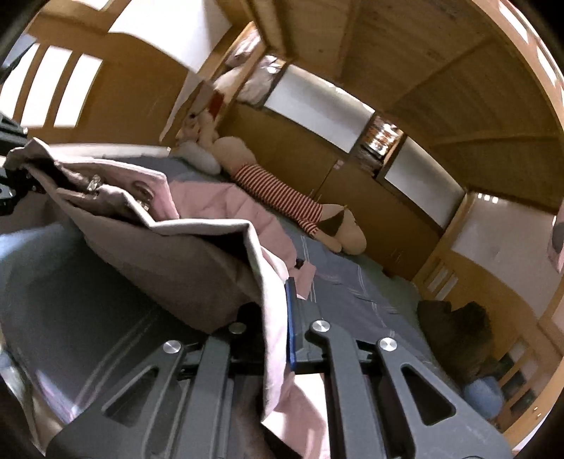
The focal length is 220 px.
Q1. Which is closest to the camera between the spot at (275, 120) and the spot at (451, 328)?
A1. The spot at (451, 328).

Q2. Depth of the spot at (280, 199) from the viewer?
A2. 1.157 metres.

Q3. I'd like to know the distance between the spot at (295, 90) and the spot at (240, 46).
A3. 0.560 metres.

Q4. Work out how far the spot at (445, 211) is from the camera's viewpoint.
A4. 1.372 metres.

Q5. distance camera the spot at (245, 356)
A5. 0.067 metres.

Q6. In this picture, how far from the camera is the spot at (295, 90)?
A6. 1.327 metres.

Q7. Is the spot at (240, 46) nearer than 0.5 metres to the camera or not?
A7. No.

